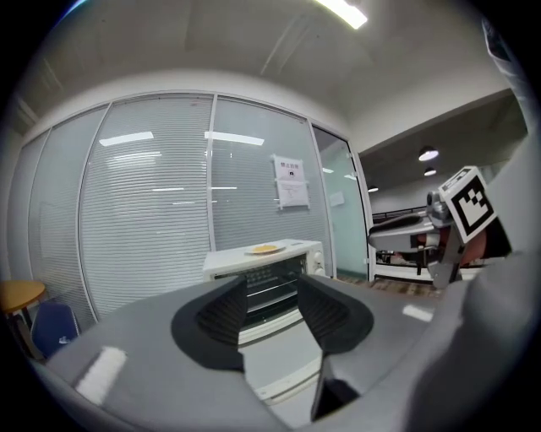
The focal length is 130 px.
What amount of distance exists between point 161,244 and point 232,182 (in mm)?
621

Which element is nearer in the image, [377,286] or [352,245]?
[377,286]

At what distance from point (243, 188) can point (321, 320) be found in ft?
2.958

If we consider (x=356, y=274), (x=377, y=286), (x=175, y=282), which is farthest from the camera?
(x=356, y=274)

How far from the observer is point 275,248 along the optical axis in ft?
1.321

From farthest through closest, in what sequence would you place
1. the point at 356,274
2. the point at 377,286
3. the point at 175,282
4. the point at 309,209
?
1. the point at 356,274
2. the point at 377,286
3. the point at 309,209
4. the point at 175,282

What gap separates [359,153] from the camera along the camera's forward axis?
5.784 ft

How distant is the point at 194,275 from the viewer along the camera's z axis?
0.676 m

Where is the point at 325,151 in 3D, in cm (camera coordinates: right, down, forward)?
(88.0, -102.7, 185.2)

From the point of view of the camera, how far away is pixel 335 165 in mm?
1974

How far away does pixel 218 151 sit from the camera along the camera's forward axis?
33.19 inches

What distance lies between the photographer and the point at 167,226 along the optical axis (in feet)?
2.125

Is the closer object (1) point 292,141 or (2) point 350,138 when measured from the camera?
(1) point 292,141

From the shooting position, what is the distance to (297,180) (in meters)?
1.105

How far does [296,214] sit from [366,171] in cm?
469.9

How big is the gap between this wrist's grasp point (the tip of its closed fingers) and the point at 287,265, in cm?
47.7

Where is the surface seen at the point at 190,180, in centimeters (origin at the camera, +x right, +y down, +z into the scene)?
(-53.3, -22.0, 73.9)

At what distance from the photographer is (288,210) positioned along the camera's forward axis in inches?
40.77

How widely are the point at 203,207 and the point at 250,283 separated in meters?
0.539

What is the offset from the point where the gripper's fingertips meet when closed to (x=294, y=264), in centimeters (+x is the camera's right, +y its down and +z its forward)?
(8.6, 15.5, 39.0)

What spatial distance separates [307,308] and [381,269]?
2363mm

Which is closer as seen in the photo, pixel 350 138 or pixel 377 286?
pixel 377 286

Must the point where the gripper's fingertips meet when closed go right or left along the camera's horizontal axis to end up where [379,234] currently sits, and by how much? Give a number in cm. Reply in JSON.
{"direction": "right", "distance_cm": 16.3}

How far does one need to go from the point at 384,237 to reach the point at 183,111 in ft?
4.543

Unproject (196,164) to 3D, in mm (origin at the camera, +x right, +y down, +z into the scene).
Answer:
(-515, -340, 765)

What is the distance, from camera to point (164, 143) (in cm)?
67.3

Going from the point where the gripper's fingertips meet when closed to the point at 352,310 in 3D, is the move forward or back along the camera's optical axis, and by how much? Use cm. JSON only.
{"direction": "back", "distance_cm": 6.6}
